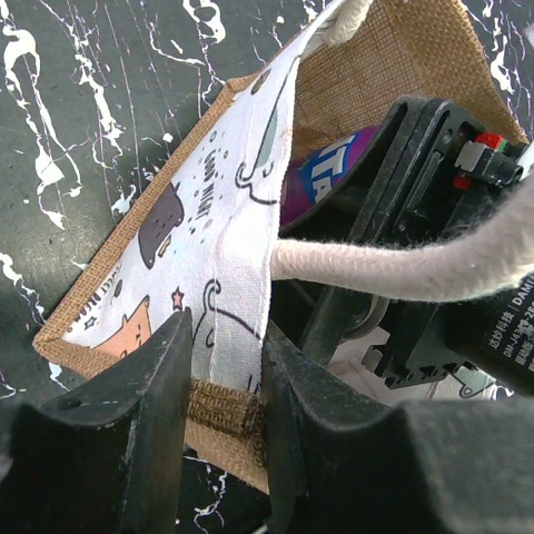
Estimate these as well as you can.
depth from camera for the cream handle at (458, 250)
Answer: About 3 inches
how far left or right do the fingers have to go to be in line with the cream handle at (458, 250)
Answer: Right by 2 inches
